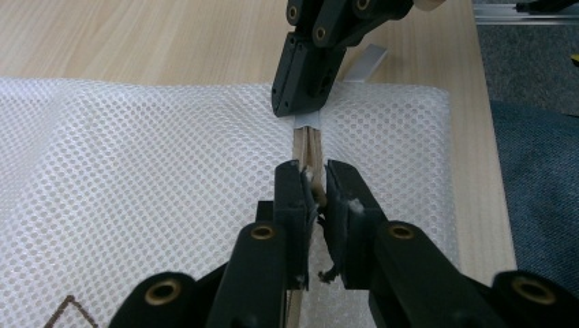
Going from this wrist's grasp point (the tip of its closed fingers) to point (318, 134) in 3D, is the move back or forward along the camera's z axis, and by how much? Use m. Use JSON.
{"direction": "forward", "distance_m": 0.033}

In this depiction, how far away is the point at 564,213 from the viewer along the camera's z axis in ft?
0.545

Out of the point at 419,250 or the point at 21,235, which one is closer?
the point at 419,250

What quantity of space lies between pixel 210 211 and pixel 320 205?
6.5cm

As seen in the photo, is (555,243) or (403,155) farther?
(555,243)

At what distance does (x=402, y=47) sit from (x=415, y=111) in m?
0.054

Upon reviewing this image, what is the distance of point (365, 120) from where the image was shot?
0.473 ft

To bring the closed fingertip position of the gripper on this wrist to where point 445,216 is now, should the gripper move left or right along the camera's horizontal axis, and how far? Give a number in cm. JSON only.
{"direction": "right", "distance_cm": 5.6}

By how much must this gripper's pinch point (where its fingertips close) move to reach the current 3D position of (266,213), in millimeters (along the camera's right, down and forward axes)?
(-16, 6, -32)

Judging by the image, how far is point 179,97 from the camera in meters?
0.173

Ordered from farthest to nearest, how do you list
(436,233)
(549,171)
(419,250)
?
(549,171), (436,233), (419,250)

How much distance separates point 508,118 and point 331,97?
138 mm

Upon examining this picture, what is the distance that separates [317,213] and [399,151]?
0.063 m

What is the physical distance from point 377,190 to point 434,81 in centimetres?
7.5

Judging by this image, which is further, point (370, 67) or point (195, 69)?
point (195, 69)

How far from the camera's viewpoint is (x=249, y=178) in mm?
144

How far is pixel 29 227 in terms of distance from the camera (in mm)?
149

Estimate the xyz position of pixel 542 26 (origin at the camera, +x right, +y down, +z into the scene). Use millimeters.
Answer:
(823, -447, 957)

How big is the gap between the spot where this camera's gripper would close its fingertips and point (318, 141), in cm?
3.7

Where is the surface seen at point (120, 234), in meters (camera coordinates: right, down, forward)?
(-0.082, 0.034, 0.143)

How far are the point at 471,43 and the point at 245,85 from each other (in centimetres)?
13.3

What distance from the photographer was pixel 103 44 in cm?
21.0

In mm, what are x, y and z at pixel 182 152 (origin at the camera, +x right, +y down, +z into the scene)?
(-57, -6, 158)

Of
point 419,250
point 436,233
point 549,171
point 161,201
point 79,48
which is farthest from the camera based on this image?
point 79,48

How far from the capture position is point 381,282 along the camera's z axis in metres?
0.064

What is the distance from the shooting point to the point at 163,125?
16.6cm

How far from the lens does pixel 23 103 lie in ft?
0.623
